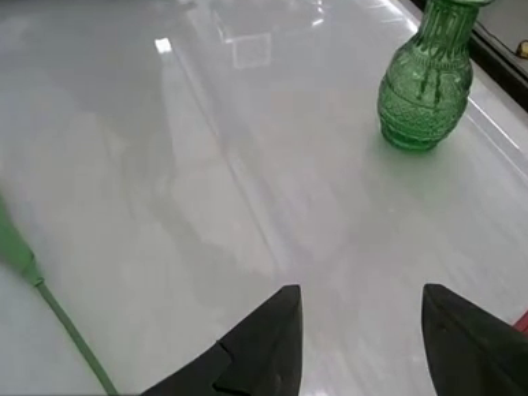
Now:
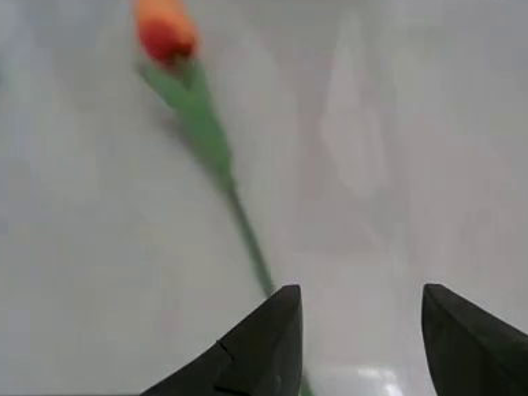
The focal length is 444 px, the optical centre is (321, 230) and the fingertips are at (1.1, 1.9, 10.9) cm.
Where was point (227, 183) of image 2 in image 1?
[34, 280]
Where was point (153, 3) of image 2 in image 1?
out of view
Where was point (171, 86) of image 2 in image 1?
out of view
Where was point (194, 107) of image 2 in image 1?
out of view
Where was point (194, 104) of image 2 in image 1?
out of view
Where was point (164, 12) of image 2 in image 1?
out of view
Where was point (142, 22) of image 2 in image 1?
out of view
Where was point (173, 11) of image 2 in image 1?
out of view
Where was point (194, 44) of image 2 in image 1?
out of view
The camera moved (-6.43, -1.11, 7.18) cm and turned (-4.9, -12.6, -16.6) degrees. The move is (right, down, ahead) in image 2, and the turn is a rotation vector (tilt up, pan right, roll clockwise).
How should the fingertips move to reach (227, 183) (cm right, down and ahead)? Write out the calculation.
Match in image 1: (34, 280)
Lens distortion: small
With the camera's turn undone = (34, 280) rotated by (4.9, 12.6, 16.6) degrees = (159, 177)
Disparity in x = 159 - 227 = -68 px
Pixels from centre = 159 - 321 = -162 px
Depth = (focal length * move right - pixels from centre * move ahead) / disparity = (444 * (-6.43) - (-162) * 7.18) / (-68) = (-2854.92 - (-1163.16)) / (-68) = -1691.76 / (-68) = 24.9 cm
Right of the camera = (x - centre x) * depth / focal length = (227 - 321) * 24.9 / 444 = -5.3 cm
Down from the camera = (y - centre y) * depth / focal length = (183 - 230) * 24.9 / 444 = -2.6 cm
From the fingertips = (right, down, depth) - fingertips = (-5.3, -2.6, 24.9) - (1.1, 1.9, 10.9) = (-6.4, -4.5, 14.0) cm
If I closed now, would that point be between the fingertips? no
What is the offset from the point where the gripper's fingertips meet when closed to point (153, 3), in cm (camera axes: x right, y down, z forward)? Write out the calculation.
Match in image 1: out of view, so can't triangulate
Depth by eye ~ 26.0 cm
Right of the camera ~ -9.9 cm
Down from the camera ~ -13.5 cm
From the fingertips = (right, down, depth) - fingertips = (-9.9, -13.5, 26.0) - (1.1, 1.9, 10.9) = (-11.0, -15.4, 15.1) cm
If I closed now, would that point be between the fingertips? no
